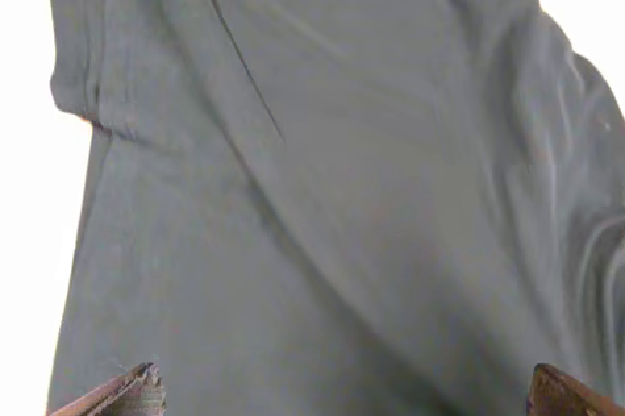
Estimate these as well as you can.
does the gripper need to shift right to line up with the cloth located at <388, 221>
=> Yes
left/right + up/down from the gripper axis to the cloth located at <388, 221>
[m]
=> 0.030 m to the right; 0.066 m down
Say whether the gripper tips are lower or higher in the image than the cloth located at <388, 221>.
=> Lower
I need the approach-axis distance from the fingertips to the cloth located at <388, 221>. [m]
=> 0.231 m
